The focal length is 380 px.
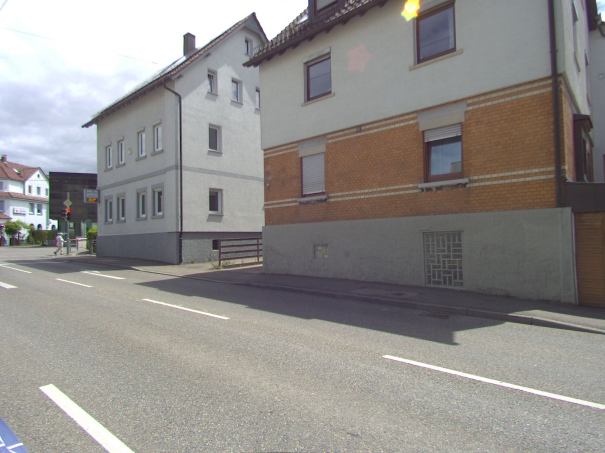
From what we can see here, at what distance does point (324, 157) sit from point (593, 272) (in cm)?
701

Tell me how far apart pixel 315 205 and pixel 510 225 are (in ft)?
17.7

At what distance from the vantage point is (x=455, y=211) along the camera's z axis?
9.14 meters

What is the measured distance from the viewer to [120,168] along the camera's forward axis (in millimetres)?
20682

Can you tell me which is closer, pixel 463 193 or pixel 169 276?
pixel 463 193

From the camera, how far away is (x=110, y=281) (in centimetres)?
1146

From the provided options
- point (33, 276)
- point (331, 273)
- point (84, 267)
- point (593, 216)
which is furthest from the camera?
point (84, 267)

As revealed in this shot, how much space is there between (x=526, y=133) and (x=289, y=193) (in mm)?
6815

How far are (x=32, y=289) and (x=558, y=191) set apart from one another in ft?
41.3

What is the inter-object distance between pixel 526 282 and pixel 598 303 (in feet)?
3.91

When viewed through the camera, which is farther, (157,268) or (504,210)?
(157,268)

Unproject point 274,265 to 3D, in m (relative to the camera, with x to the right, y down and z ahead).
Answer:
(-0.96, 1.31, 12.82)

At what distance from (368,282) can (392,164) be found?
123 inches

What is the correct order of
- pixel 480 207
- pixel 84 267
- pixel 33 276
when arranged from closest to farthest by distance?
pixel 480 207, pixel 33 276, pixel 84 267

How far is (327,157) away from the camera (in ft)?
38.0

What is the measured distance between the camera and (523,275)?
8.19m

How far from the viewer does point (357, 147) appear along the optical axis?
10894mm

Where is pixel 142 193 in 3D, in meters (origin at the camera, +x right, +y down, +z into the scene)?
(-8.42, -1.66, 19.40)

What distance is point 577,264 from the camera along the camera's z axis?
7687 millimetres

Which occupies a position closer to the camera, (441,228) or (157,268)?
(441,228)

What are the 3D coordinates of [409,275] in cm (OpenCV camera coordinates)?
(272, 122, 976)

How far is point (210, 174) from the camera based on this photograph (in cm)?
1838

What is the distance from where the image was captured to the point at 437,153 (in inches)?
389
